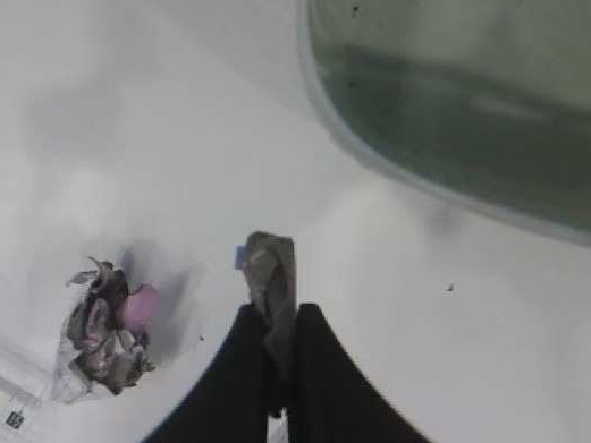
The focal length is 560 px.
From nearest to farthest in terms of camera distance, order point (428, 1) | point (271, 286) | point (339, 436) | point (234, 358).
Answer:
point (339, 436), point (234, 358), point (271, 286), point (428, 1)

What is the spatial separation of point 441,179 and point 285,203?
57 mm

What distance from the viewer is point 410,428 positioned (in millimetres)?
76

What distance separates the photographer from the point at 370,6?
195mm

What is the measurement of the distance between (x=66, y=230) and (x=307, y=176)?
0.09 meters

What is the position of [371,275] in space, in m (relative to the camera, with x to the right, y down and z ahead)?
(0.028, 0.020, 0.209)

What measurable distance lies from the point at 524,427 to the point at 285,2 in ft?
0.59

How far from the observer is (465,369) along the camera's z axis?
0.698 feet

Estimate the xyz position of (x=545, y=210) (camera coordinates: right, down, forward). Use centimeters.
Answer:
(8.9, -0.4, 20.2)

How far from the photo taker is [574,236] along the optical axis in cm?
20.9

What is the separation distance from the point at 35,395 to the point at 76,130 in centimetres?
9.7

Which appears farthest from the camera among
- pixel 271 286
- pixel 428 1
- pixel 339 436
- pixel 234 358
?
pixel 428 1

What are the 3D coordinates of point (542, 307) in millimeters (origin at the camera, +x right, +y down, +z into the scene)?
(92, 32, 212)

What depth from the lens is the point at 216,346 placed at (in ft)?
0.69

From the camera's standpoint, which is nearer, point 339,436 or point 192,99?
point 339,436

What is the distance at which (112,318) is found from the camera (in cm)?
18.8

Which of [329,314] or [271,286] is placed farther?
[329,314]

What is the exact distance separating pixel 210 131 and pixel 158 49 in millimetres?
35

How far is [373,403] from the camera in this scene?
81 mm

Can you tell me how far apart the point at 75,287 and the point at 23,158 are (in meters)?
0.05

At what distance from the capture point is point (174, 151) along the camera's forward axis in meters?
0.20

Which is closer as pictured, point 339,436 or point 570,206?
point 339,436

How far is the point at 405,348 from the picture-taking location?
211 millimetres
